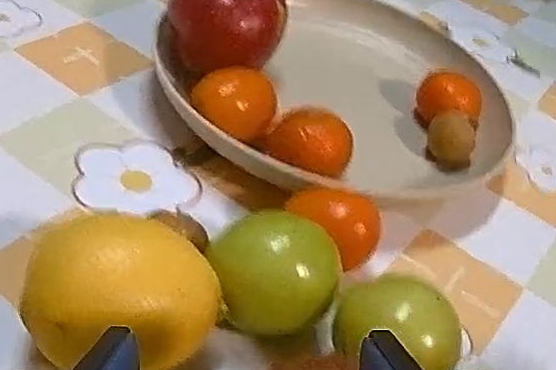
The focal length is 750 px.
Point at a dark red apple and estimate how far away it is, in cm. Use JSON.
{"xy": [224, 6], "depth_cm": 35.3}
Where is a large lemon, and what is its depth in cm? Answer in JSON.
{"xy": [97, 271], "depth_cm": 21.8}
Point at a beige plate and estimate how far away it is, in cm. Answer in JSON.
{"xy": [351, 55], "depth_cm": 44.0}
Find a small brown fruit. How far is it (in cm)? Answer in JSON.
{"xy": [451, 137], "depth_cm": 36.9}
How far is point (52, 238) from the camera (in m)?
0.228
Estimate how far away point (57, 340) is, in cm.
21.8
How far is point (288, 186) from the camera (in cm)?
32.1
